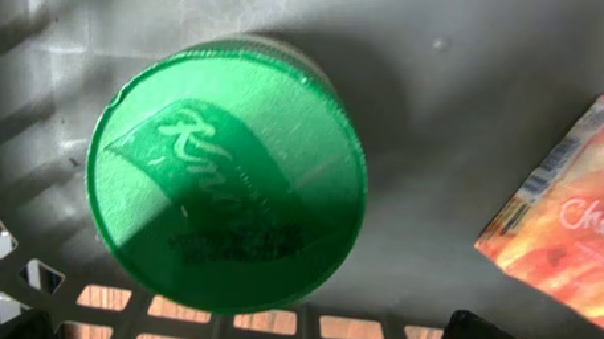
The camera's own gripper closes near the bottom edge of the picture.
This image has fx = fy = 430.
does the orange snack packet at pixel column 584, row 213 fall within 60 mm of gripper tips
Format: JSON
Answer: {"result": false}
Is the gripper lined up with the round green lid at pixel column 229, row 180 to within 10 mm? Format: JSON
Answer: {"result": false}
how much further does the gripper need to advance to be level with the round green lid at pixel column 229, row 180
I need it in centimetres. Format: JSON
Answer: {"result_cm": 1.4}
